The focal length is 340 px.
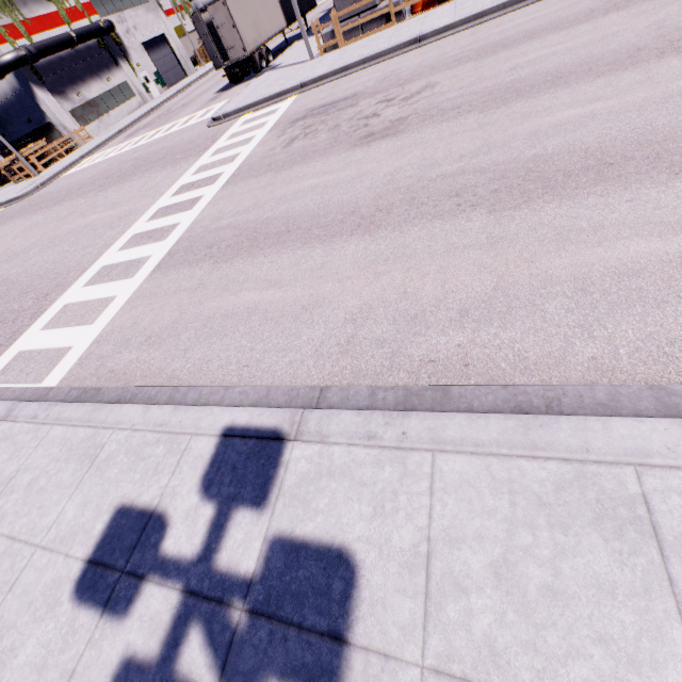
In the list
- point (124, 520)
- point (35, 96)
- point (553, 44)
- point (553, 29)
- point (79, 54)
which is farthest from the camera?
point (79, 54)

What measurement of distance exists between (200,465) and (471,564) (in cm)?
250

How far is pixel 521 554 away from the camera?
2.08m

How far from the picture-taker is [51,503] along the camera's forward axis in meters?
3.69

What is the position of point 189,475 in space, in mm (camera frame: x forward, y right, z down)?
(3303, -1471, 1306)

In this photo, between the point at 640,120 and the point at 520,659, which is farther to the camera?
the point at 640,120

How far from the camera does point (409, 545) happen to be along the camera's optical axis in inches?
91.0

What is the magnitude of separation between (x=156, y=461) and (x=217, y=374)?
131 centimetres

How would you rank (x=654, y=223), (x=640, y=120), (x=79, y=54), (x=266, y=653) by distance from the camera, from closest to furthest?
(x=266, y=653)
(x=654, y=223)
(x=640, y=120)
(x=79, y=54)

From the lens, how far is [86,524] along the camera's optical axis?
11.0 feet

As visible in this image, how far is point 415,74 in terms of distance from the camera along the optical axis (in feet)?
34.4

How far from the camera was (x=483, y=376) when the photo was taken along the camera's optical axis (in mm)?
3217

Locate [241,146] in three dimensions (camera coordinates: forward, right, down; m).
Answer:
(12.02, -3.51, -6.86)

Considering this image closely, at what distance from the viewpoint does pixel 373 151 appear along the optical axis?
25.1 feet

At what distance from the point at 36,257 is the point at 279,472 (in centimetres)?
1389

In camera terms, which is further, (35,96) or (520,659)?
(35,96)

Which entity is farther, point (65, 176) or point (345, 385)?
point (65, 176)

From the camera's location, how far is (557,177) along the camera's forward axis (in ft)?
15.7

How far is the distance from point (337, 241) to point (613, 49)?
701 cm

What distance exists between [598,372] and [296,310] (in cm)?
349

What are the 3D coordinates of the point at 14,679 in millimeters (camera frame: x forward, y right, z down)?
(2627, -2516, 2606)

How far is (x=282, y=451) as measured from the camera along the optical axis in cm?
312

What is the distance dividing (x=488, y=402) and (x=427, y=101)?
8.60 metres
